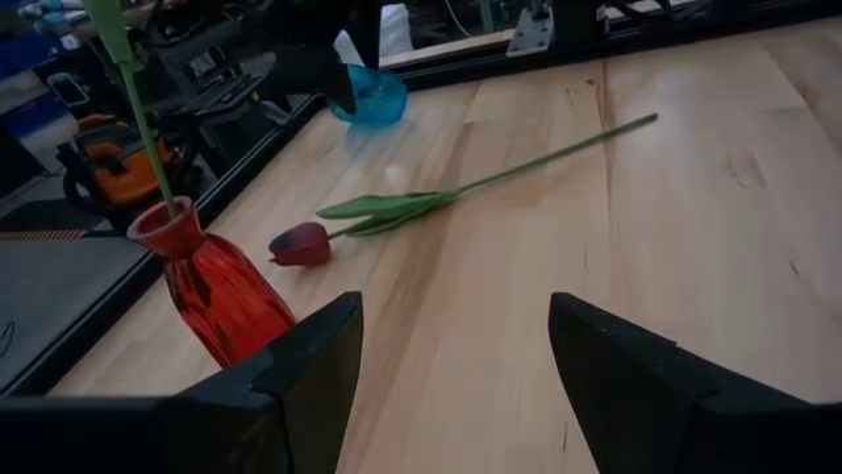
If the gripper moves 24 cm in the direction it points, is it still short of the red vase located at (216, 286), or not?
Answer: no
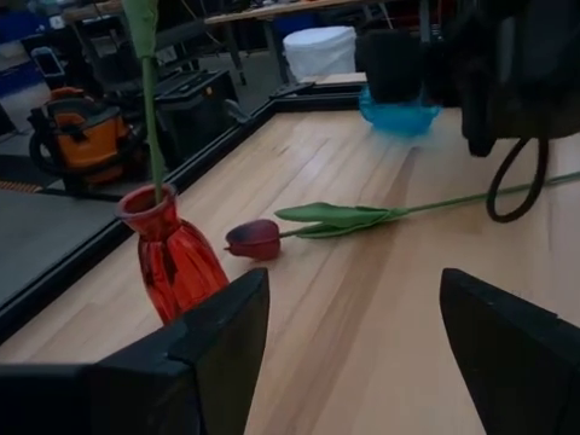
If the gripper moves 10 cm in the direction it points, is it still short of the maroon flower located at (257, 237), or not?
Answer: yes
